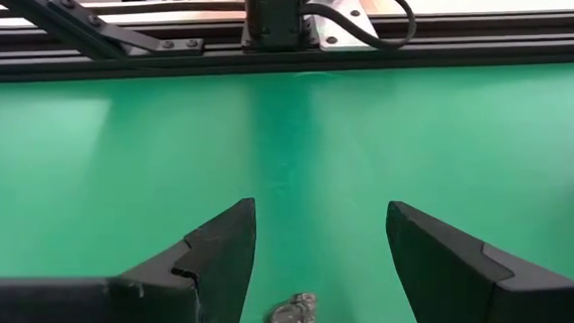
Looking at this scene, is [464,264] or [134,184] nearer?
[464,264]

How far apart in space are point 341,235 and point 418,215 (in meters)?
0.086

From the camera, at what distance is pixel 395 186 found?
0.628 ft

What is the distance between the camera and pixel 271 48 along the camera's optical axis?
10.62 inches

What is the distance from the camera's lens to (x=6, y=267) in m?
0.164

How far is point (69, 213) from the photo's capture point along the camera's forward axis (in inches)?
7.25

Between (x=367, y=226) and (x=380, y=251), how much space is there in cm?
1.5

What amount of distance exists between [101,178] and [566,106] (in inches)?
13.02

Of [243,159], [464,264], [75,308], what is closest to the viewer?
[75,308]

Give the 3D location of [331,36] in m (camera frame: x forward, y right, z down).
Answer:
(0.273, 0.038, -0.106)

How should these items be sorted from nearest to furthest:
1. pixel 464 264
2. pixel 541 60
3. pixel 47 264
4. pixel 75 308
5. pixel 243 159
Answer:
pixel 75 308
pixel 464 264
pixel 47 264
pixel 243 159
pixel 541 60

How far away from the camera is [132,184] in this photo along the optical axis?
0.649 feet

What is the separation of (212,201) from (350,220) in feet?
0.257

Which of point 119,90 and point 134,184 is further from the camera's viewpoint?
point 119,90

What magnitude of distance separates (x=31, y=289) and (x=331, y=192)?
16.4 cm

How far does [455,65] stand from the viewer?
10.87 inches

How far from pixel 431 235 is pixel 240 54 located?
0.750ft

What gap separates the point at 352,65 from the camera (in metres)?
0.274

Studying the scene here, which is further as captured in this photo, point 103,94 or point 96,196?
point 103,94

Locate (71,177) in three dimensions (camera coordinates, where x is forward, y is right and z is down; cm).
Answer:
(20.3, -13.4, 1.0)

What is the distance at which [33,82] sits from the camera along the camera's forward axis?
0.272 metres

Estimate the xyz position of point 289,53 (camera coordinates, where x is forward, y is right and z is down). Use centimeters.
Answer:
(26.8, 0.2, -8.9)

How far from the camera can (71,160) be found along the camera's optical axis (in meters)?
0.212
